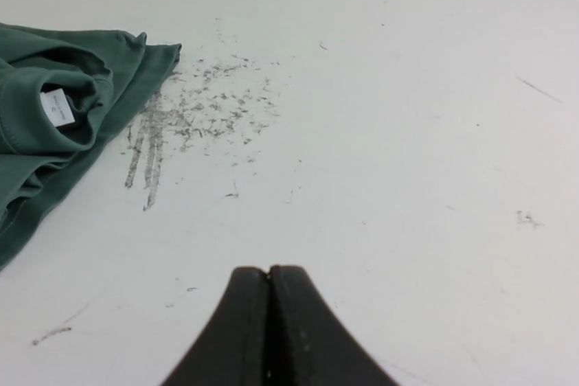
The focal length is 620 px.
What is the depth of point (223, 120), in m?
0.41
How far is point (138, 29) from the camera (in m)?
0.51
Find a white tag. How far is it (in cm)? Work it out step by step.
Pixel: (57, 107)
Endpoints: (50, 90), (63, 126)
Size in pixels = sqrt((63 - 50)^2 + (126 - 90)^2) = 38 px
True size ≈ 2.2 cm
Depth = focal length * true size / size in pixels = 620 * 2.2 / 38 = 35.9 cm
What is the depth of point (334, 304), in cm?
29.3
